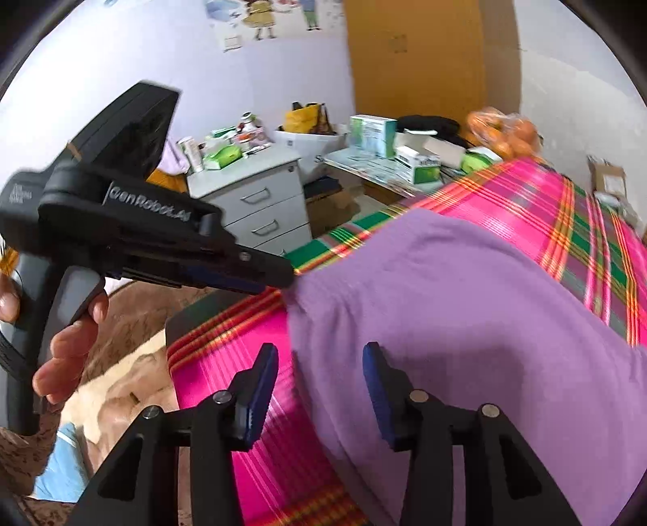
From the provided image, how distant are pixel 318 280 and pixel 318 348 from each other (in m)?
0.04

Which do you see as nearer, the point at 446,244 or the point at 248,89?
the point at 446,244

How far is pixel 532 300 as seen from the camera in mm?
127

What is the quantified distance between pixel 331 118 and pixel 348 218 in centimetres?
62.8

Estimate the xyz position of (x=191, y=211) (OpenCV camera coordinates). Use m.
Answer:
(-0.049, -0.027, 0.081)

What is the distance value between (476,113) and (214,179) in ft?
3.11

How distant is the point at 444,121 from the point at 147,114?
834 mm

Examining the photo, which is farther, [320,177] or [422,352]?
[320,177]

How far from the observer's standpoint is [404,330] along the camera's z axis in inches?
5.20

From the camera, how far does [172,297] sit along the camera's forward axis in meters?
0.58

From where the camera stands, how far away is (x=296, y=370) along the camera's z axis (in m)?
0.13

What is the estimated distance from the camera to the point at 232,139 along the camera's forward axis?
34.20 inches

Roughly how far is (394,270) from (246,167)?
0.82 metres

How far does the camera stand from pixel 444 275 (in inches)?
6.01

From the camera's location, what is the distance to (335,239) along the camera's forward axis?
226 millimetres

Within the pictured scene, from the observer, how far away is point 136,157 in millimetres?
102

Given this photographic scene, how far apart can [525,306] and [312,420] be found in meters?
0.15

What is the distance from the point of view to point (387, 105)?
3.322ft

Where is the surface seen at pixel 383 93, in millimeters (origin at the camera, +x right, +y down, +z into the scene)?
(327, -994, 977)

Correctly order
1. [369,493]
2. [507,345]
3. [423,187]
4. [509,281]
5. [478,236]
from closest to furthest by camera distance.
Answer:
[369,493], [507,345], [509,281], [478,236], [423,187]

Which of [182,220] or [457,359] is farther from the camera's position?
[457,359]

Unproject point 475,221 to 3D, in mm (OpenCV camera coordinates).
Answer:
(164, -67, 220)

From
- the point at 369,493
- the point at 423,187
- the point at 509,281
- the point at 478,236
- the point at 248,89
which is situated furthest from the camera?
the point at 248,89
